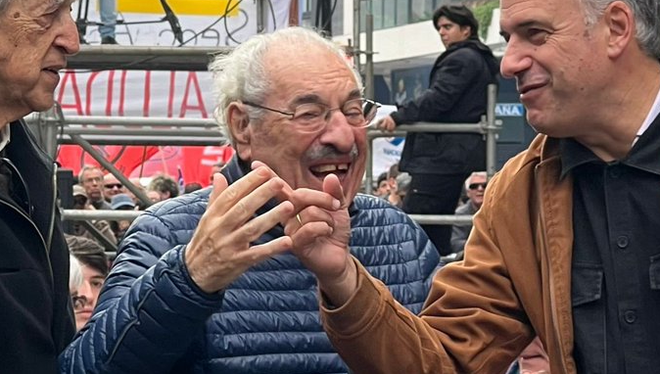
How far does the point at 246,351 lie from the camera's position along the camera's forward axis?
352cm

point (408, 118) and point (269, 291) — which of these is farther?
point (408, 118)

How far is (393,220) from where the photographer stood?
3.87m

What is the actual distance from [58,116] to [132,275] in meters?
5.45

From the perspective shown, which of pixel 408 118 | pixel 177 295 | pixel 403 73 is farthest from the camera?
pixel 403 73

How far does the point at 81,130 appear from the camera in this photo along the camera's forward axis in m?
11.0

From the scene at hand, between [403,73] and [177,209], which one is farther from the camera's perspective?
[403,73]

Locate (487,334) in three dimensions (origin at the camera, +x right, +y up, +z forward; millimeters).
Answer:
(321, -301, 3399)

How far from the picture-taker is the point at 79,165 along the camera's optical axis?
1708cm

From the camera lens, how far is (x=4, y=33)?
3.35 metres

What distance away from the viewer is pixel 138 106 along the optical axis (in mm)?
10458

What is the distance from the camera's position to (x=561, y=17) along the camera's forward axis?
3299 mm

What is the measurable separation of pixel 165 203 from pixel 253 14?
7.72m

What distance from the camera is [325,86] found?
3.65m

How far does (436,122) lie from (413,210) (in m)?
0.54

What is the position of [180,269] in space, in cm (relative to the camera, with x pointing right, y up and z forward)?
(-28, -16, 314)

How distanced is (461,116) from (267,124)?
638 centimetres

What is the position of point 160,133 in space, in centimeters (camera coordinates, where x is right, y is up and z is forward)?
(-109, 34, 1065)

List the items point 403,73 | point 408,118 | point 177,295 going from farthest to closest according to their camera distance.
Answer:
point 403,73
point 408,118
point 177,295

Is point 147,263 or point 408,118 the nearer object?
point 147,263

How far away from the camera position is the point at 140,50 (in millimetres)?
8957

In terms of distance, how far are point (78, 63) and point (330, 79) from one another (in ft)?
19.2

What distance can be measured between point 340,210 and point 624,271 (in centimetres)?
56
